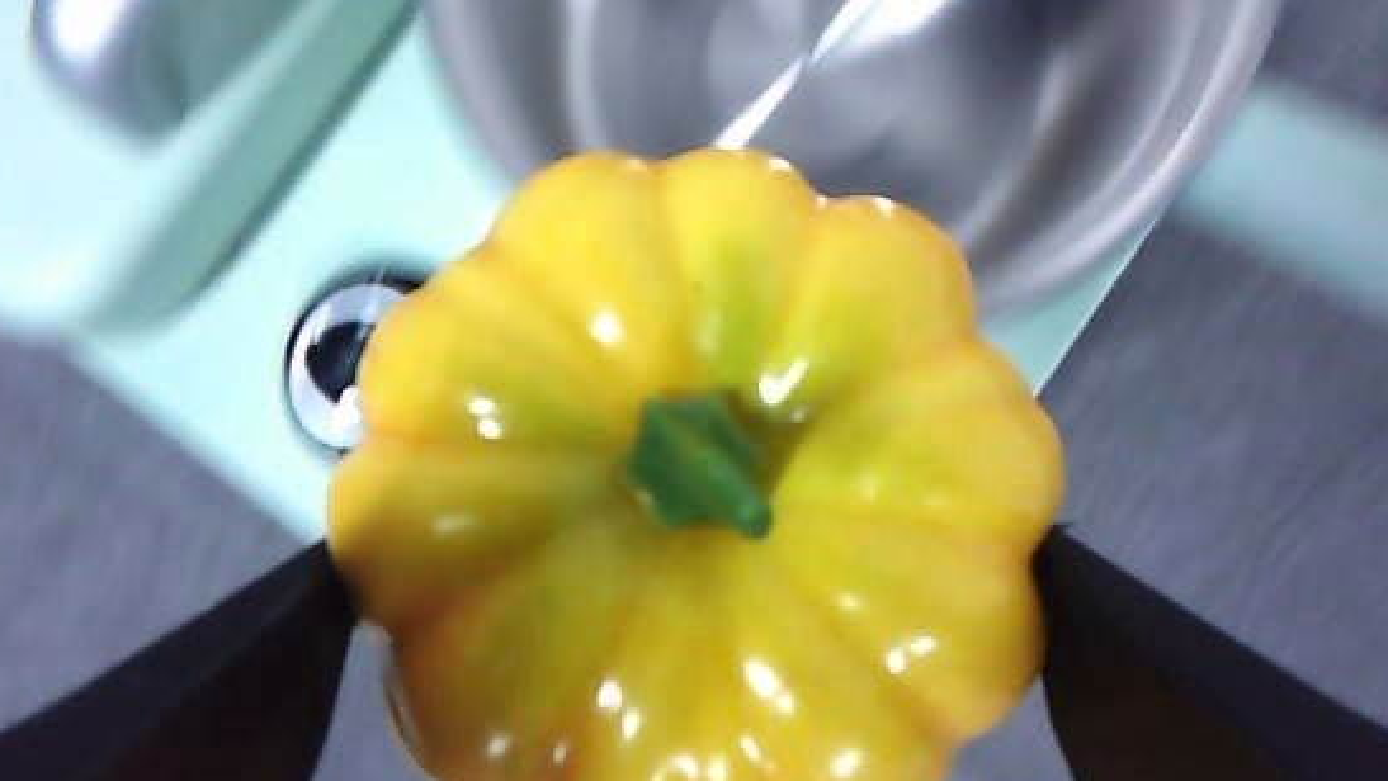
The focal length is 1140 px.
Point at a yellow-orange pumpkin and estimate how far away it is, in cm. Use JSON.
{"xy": [694, 505], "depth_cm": 10.2}
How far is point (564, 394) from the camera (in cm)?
10.6
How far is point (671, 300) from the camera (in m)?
0.109
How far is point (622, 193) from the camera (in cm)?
11.3
